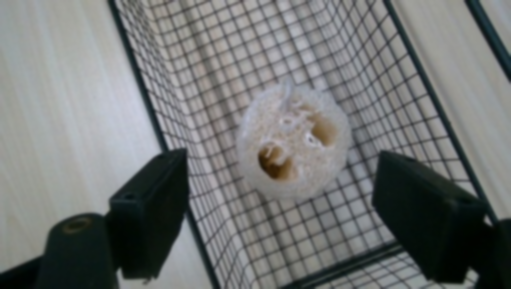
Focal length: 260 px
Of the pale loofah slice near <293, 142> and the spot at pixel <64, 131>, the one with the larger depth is the spot at pixel <64, 131>.
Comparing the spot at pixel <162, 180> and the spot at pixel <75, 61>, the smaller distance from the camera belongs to the spot at pixel <162, 180>.
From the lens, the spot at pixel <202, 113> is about twenty-two centimetres away.
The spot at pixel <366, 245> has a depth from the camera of twenty-one centimetres.
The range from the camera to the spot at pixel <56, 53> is twenty-three centimetres.
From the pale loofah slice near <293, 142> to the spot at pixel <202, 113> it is eleven centimetres.
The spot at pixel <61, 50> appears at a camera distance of twenty-three centimetres.
